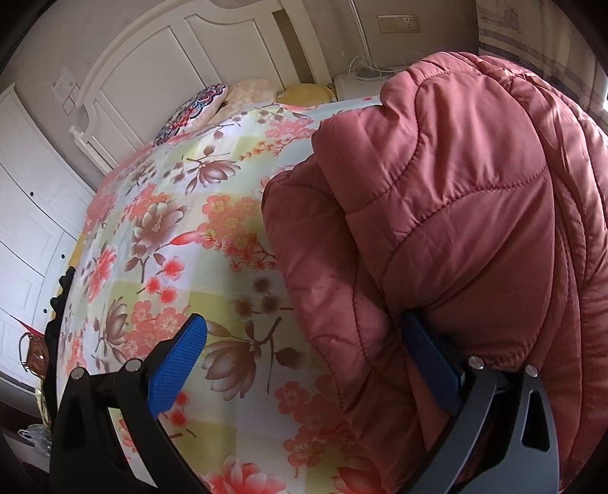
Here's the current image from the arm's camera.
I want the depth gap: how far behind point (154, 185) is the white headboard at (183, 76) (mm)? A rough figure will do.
487 mm.

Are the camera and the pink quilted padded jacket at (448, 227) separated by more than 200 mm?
No.

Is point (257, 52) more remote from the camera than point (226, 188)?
Yes.

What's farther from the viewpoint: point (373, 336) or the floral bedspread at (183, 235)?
The floral bedspread at (183, 235).

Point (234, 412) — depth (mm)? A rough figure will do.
151 mm.

